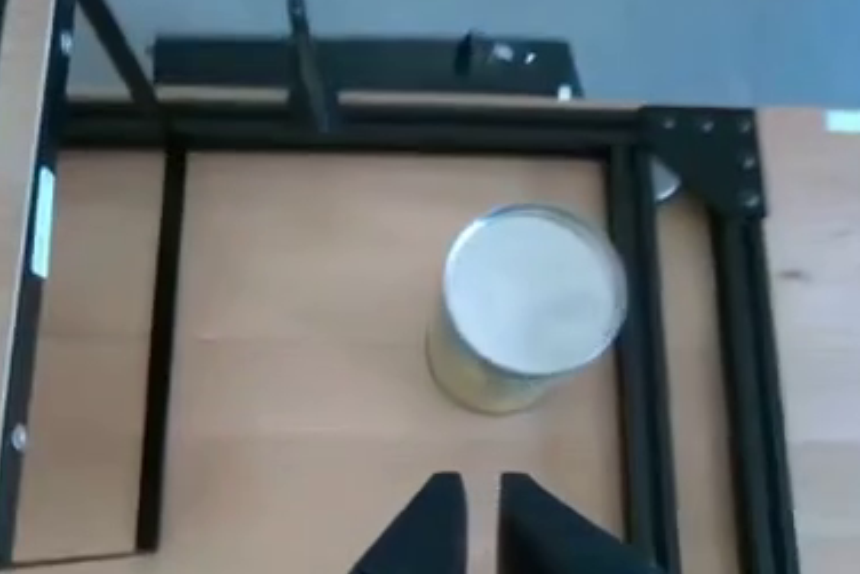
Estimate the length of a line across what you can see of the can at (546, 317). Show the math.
True size ≈ 6.7 cm
Edge pixels: (442, 291), (615, 334)
Size in pixels = √((615 - 442)² + (334 - 291)²) = 178 px
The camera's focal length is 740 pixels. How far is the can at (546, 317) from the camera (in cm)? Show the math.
Depth = focal length × true size / size in pixels = 740 × 6.7 / 178 = 27.9 cm
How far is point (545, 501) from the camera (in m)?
0.091
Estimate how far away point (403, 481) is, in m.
0.356
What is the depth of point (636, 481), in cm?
35.0
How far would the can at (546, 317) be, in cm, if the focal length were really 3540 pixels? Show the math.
Depth = focal length × true size / size in pixels = 3540 × 6.7 / 178 = 133.2 cm
